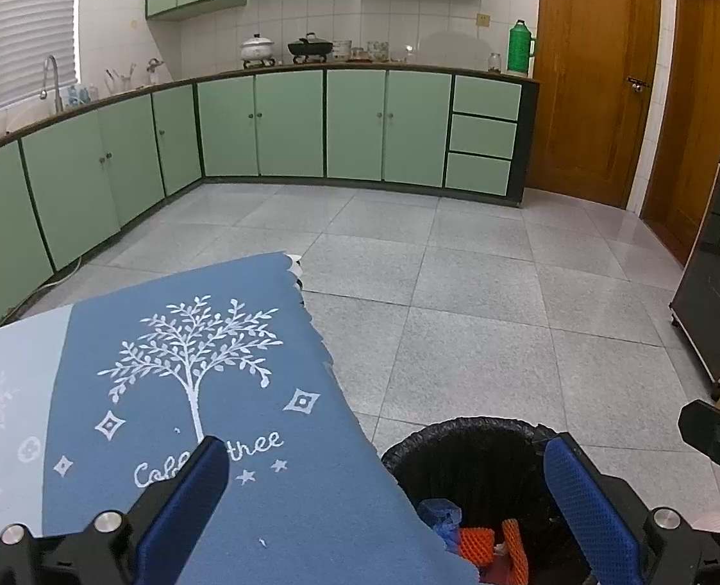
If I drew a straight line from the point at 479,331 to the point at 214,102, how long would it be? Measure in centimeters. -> about 220.2 centimeters
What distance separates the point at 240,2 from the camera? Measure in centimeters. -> about 225.0 centimeters
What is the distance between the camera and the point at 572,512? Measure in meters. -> about 0.081 meters
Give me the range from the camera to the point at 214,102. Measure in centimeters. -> about 225.9 centimeters
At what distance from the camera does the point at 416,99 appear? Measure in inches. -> about 77.6 inches
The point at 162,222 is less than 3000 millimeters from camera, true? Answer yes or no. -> yes
